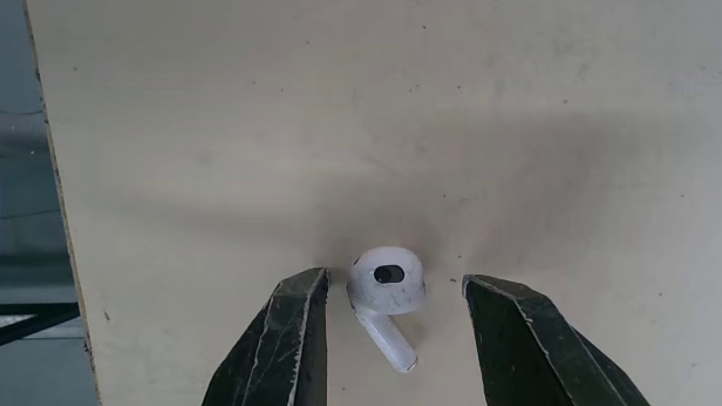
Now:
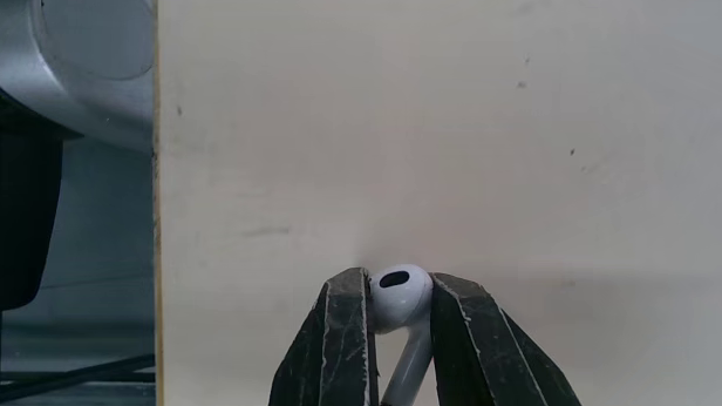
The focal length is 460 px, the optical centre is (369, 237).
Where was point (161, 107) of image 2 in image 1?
[95, 345]
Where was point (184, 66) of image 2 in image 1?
[112, 306]
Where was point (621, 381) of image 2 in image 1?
out of view
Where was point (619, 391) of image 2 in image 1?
out of view
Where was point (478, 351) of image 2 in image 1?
on the gripper
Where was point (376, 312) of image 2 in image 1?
on the gripper
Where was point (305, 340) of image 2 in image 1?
on the gripper
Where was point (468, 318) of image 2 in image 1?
on the gripper
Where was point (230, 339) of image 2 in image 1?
out of view
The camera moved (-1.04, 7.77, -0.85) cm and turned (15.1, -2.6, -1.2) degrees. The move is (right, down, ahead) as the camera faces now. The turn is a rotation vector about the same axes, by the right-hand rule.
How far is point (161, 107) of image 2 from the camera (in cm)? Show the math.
In image 1: (95, 345)
Lens distortion: small
With the camera's turn undone = (95, 345) rotated by (-15.1, 2.6, 1.2) degrees = (93, 473)
Parallax in y = 473 − 107 = 366 px
Pixels from centre = 473 − 237 = 236 px
Depth = (focal length × move down − pixels from centre × move ahead) ÷ parallax = (460 × 7.77 − 236 × (-0.85)) ÷ 366 = (3574.2 − (-200.6)) ÷ 366 = 3774.8 ÷ 366 = 10.3 cm
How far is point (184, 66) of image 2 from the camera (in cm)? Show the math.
In image 1: (112, 306)
Lens distortion: small
With the camera's turn undone = (112, 306) rotated by (-15.1, 2.6, 1.2) degrees = (118, 429)
Parallax in y = 429 − 66 = 363 px
Pixels from centre = 429 − 237 = 192 px
Depth = (focal length × move down − pixels from centre × move ahead) ÷ parallax = (460 × 7.77 − 192 × (-0.85)) ÷ 363 = (3574.2 − (-163.2)) ÷ 363 = 3737.4 ÷ 363 = 10.3 cm
